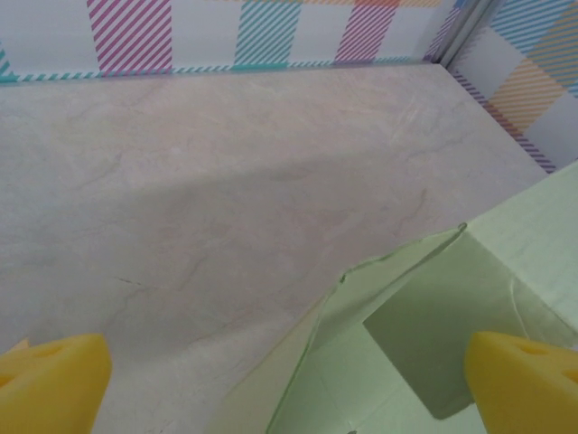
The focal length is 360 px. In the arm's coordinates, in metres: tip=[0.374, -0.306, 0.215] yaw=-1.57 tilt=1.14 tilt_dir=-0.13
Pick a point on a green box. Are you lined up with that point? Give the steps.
Green box: at (406, 316)
Going straight down, the gripper lands: below the picture
Gap right in the picture ≈ 0.037 m
Gap up in the picture ≈ 0.012 m
Picture right, in the arm's axes = (cos(yaw), sin(yaw)) = (cos(-1.57), sin(-1.57)) = (0.001, -1.000)
Picture up, in the arm's axes = (-sin(yaw), cos(yaw)) = (1.000, 0.001)
Move = gap right · picture right + gap up · picture up = 0.037 · (0.001, -1.000) + 0.012 · (1.000, 0.001) = (0.012, -0.037) m
New position = tip + move = (0.374, -0.306) + (0.012, -0.037) = (0.386, -0.343) m
Distance to move = √(0.012² + (-0.037)²) = 0.039 m
Lined up (within 0.02 m)? 0.039 ≥ 0.02, so no
